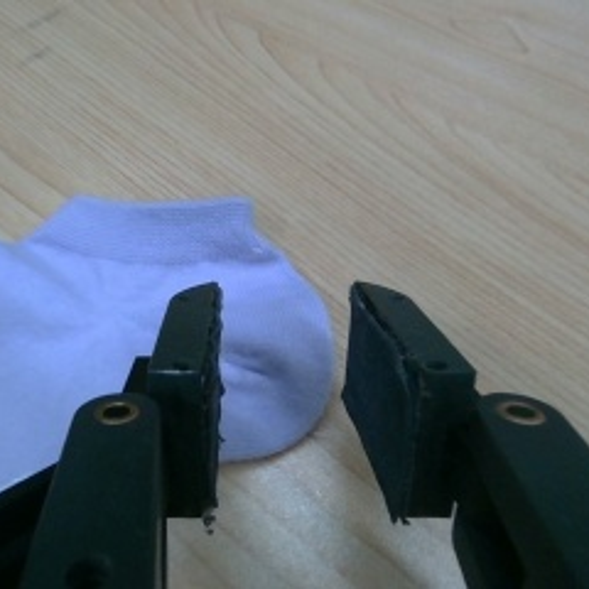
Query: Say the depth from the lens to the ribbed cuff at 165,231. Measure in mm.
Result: 153 mm.
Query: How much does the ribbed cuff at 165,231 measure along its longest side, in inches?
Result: 2.6 in.
